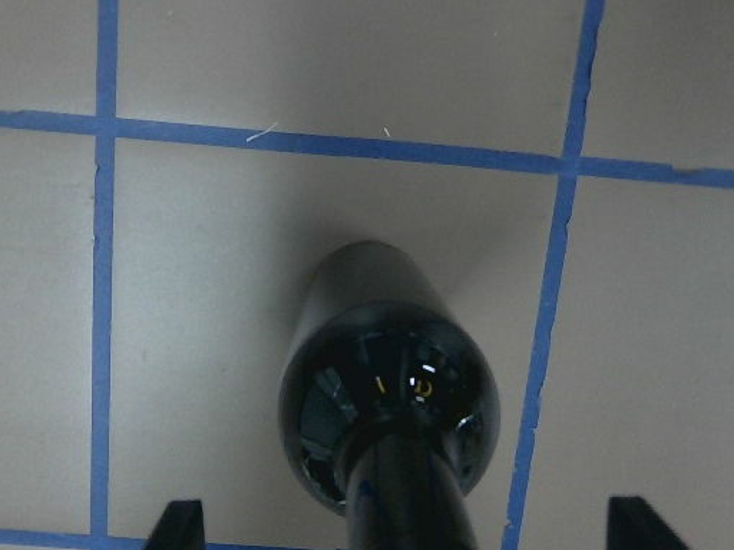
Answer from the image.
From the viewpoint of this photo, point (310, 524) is 38.8 centimeters away.
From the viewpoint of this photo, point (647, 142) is 34.9 centimeters away.
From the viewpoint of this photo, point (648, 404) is 38.0 centimeters away.
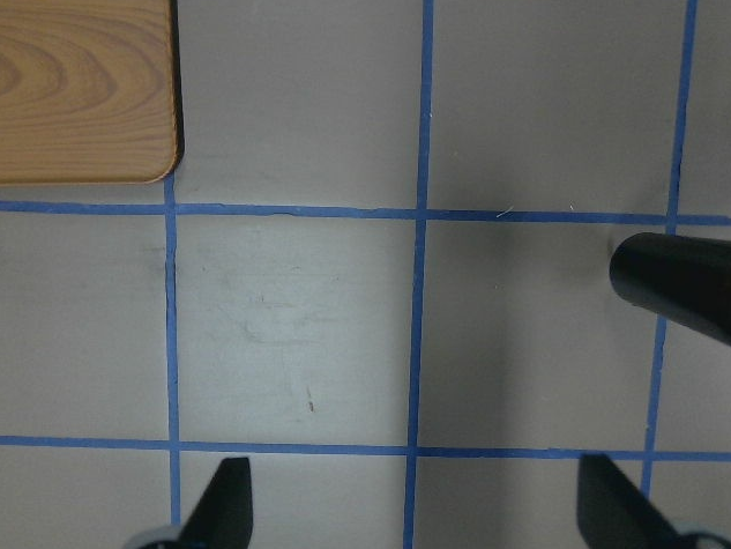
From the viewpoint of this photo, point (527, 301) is 52.2 centimeters away.
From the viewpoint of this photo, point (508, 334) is 52.6 centimeters away.
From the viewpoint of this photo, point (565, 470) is 54.3 centimeters away.
